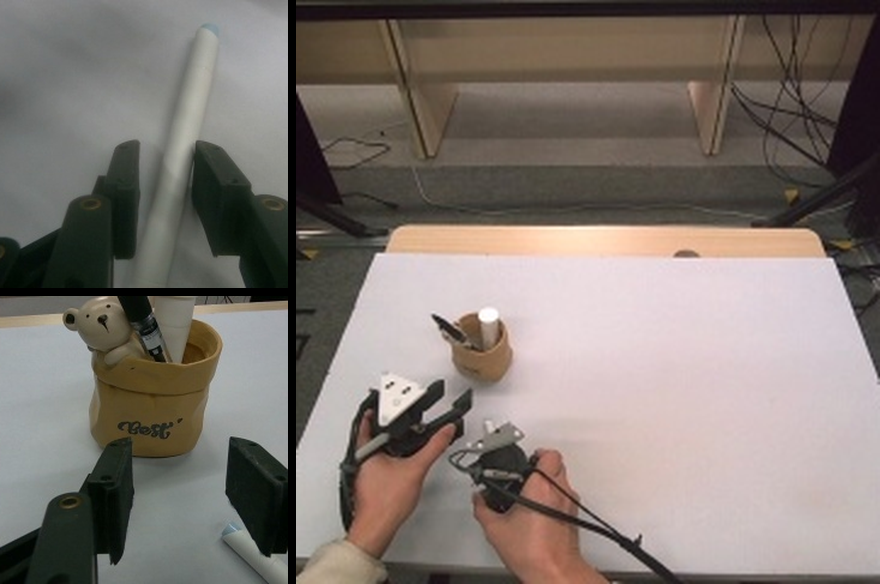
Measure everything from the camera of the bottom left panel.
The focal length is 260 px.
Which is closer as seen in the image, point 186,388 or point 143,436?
point 186,388

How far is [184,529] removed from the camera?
0.505 ft

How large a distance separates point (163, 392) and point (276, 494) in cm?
8.6

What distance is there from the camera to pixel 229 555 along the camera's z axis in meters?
0.143

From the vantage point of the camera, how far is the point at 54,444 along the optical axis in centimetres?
19.8

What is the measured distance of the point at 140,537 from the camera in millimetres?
150

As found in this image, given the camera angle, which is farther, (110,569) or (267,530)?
(110,569)

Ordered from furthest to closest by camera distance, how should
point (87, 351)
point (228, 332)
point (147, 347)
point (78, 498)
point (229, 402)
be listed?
point (228, 332)
point (87, 351)
point (229, 402)
point (147, 347)
point (78, 498)

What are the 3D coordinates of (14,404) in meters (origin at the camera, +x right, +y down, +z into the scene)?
(-0.112, -0.031, 0.230)

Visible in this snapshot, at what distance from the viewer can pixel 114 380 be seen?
0.142m

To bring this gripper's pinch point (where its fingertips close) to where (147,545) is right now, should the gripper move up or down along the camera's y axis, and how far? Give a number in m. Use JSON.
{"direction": "down", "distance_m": 0.053}

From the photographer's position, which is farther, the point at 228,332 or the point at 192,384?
the point at 228,332

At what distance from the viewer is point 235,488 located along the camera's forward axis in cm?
9.8

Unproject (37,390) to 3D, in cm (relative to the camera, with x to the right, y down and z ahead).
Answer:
(-9.8, -4.6, 24.6)

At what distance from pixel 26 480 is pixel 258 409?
20.3 centimetres

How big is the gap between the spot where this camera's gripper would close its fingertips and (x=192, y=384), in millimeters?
50

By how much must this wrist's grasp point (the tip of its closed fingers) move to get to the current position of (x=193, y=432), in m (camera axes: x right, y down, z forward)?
(0.017, -0.012, 0.062)

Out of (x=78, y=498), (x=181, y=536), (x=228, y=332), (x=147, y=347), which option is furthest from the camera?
(x=228, y=332)

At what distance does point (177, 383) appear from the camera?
5.49 inches

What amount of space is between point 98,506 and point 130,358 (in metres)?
0.085

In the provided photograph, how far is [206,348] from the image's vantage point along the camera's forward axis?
6.60 inches

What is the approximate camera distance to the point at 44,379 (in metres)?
0.258

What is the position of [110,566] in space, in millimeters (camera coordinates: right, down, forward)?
(-18, 67, 139)

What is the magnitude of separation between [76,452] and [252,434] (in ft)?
0.470

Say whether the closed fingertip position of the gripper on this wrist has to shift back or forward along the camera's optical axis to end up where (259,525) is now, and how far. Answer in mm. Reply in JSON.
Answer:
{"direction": "back", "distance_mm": 32}

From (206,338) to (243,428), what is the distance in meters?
0.089

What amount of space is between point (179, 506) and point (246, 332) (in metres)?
0.302
